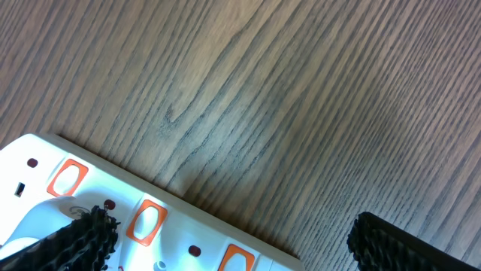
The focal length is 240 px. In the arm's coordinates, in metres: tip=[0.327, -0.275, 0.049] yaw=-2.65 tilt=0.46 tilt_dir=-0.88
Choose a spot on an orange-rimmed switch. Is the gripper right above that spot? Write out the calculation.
Orange-rimmed switch: pixel (62, 187)
Going straight down, the gripper lands at: (247, 192)
Gap right in the picture ≈ -0.108 m
Gap up in the picture ≈ 0.004 m
Picture right, in the arm's axes = (cos(yaw), sin(yaw)) = (cos(-2.65), sin(-2.65)) = (-0.882, -0.472)
Picture up, in the arm's axes = (-sin(yaw), cos(yaw)) = (0.472, -0.882)
Move = gap right × picture right + gap up × picture up = -0.108 × (-0.882, -0.472) + 0.004 × (0.472, -0.882) = (0.097, 0.047) m
New position = tip + move = (0.327, -0.275) + (0.097, 0.047) = (0.424, -0.228) m
Distance to move = √(0.097² + 0.047²) = 0.108 m
Lined up (within 0.02 m)? 0.108 ≥ 0.02, so no
